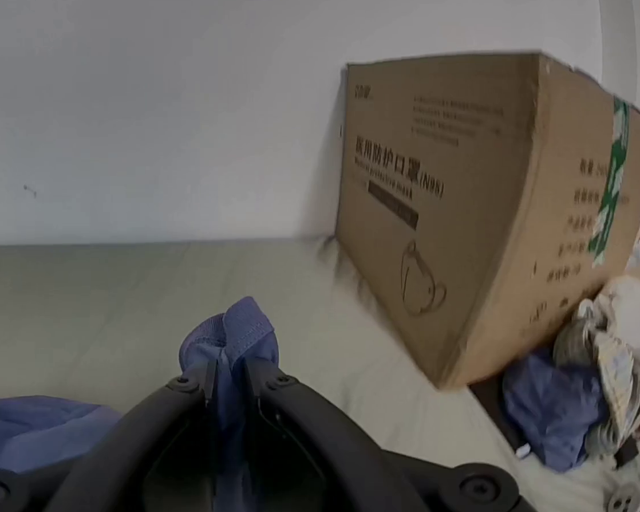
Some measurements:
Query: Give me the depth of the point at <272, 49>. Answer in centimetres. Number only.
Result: 71.7
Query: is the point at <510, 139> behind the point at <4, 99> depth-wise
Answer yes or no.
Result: no
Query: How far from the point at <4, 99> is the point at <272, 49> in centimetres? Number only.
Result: 78.1
